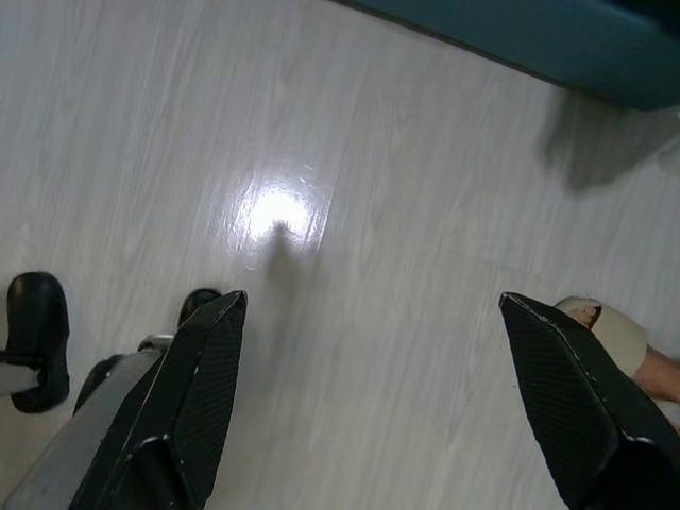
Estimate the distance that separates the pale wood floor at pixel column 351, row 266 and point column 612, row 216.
450 millimeters
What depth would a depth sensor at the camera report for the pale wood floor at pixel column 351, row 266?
633 millimeters
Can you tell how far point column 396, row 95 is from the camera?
625 millimeters
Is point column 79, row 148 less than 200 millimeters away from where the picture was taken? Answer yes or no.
no
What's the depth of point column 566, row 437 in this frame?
78 millimeters
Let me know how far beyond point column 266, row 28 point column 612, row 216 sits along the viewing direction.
117 millimeters
